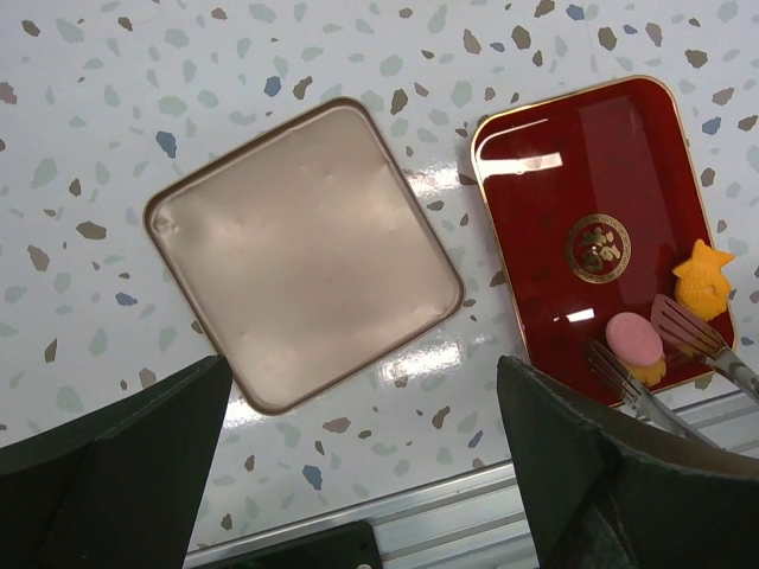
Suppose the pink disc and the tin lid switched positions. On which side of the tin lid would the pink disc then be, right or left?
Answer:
Left.
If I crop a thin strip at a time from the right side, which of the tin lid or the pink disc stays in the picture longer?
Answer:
The tin lid.
